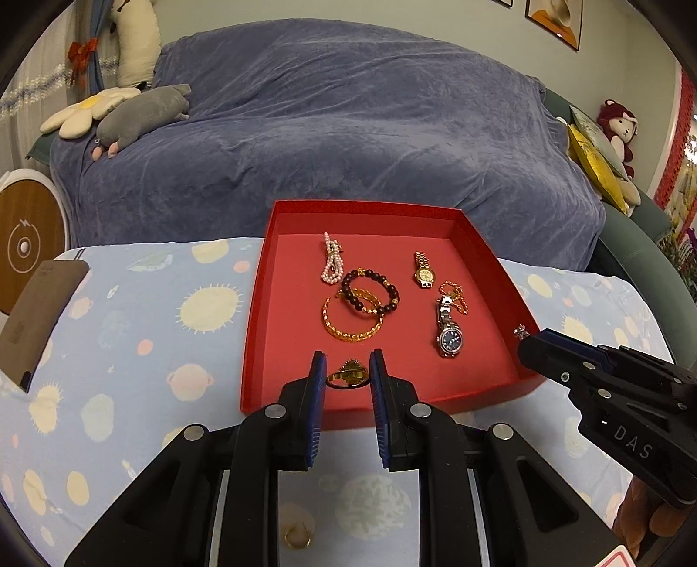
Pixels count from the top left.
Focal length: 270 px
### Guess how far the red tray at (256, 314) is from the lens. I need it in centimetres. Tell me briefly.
About 20.0 centimetres from the camera.

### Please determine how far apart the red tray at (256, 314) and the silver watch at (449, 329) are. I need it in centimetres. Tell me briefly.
About 16.6 centimetres, straight-line.

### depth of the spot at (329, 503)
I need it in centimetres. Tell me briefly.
Roughly 14.1 centimetres.

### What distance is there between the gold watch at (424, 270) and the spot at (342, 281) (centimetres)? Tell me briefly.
roughly 9.6 centimetres

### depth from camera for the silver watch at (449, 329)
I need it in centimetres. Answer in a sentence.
Its depth is about 23.3 centimetres.

